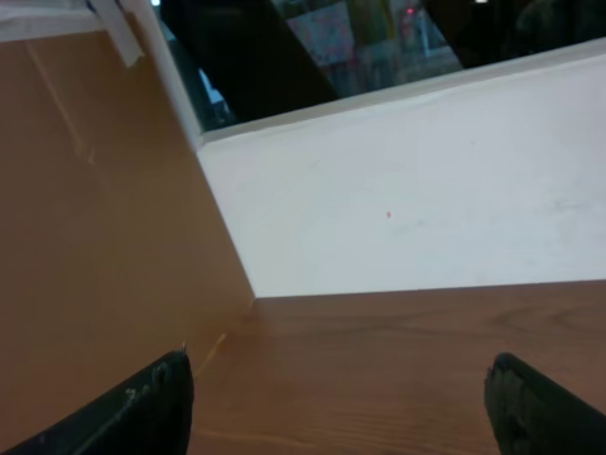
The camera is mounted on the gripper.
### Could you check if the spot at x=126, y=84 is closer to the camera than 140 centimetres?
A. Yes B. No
A

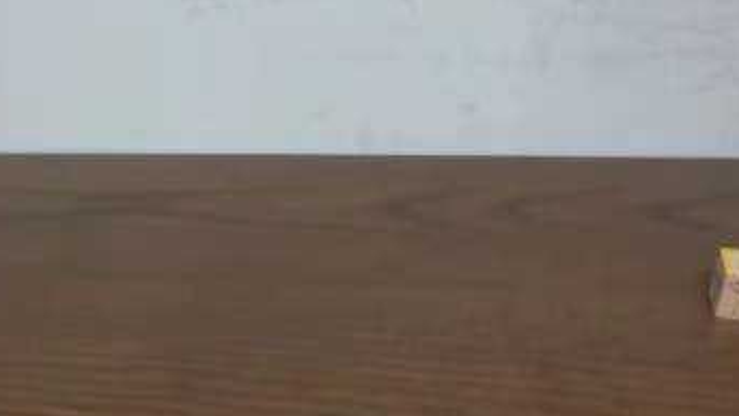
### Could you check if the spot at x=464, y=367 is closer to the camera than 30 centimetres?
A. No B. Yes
A

